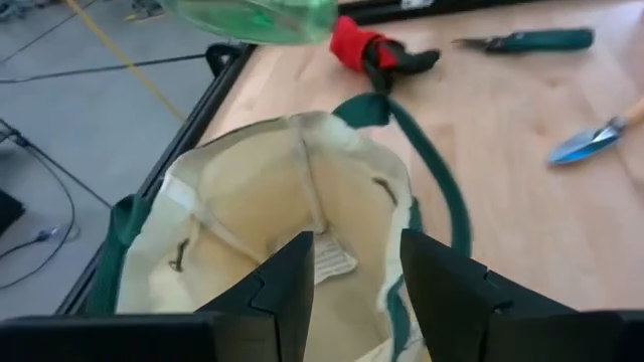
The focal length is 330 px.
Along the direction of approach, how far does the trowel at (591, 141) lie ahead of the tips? 21.0 cm.
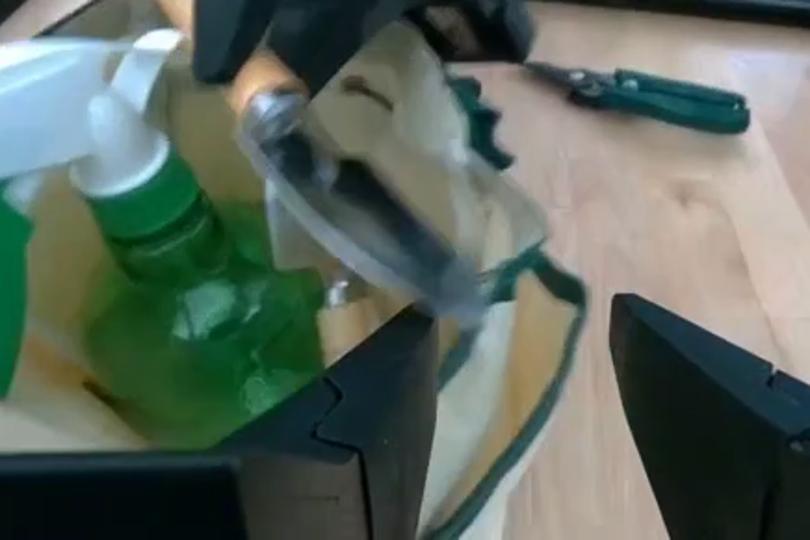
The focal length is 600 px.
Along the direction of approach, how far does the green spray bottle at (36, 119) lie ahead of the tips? 3.1 cm.
